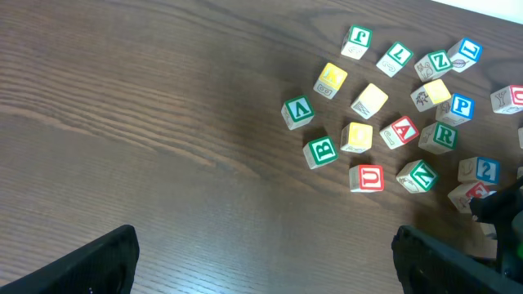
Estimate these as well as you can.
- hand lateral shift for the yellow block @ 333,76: 91 mm to the right
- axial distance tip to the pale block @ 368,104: 261 mm
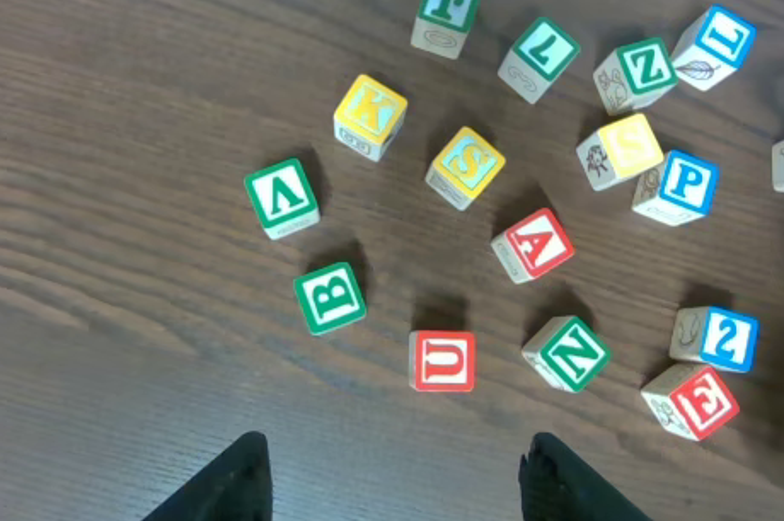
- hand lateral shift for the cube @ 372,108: 11 mm to the left
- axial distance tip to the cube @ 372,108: 232 mm
